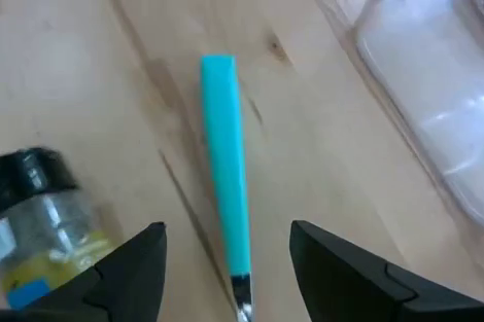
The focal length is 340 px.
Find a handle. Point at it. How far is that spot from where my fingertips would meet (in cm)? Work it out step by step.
Where the fingertips would meet: at (236, 240), depth ≈ 10.9 cm
Handle: at (220, 94), depth ≈ 16.8 cm
Forward = object depth - fingertip depth = 16.8 - 10.9 = 5.9 cm
Right of the fingertips ≈ -0.2 cm
Down from the fingertips ≈ -6.3 cm
Distance = √(forward² + right² + down²) = √(5.9² + (-0.2)² + (-6.3)²) = 8.6 cm
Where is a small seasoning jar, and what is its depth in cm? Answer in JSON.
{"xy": [42, 240], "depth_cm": 11.9}
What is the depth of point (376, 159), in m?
0.175
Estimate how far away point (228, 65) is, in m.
0.170
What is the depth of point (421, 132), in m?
0.180
